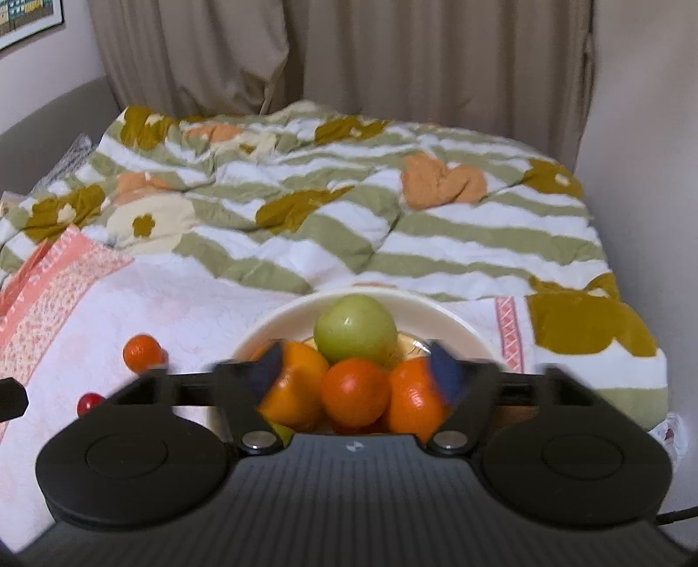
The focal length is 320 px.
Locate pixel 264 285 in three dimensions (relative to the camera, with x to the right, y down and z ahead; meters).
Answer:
(-0.142, 0.027, 0.509)

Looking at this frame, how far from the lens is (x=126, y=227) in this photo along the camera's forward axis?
2.184 feet

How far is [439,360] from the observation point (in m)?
0.113

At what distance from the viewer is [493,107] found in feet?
3.519

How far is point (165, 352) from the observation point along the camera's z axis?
0.804 ft

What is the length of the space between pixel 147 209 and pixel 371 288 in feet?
2.332

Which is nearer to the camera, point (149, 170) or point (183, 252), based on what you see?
point (183, 252)

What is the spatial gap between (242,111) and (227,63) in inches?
8.96

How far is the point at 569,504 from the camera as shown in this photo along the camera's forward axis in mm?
33

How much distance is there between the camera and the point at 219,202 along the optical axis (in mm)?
727

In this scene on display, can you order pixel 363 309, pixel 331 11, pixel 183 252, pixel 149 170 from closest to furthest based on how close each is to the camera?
pixel 363 309, pixel 183 252, pixel 149 170, pixel 331 11

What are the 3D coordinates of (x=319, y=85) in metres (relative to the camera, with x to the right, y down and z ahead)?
(-0.132, -0.734, 1.157)

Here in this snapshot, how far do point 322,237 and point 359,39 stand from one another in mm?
928

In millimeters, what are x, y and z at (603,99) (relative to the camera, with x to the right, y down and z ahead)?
(798, -536, 693)

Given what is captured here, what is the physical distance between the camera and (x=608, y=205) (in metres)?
0.740

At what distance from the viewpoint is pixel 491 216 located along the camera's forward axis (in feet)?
2.189

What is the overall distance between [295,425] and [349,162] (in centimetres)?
77.4

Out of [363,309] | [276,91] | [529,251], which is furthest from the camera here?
[276,91]

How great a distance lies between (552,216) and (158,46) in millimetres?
1656

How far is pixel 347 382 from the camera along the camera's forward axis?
0.165m

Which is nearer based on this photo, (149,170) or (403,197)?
(403,197)

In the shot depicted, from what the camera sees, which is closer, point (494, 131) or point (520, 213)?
point (520, 213)

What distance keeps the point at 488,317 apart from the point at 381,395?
15.0 cm
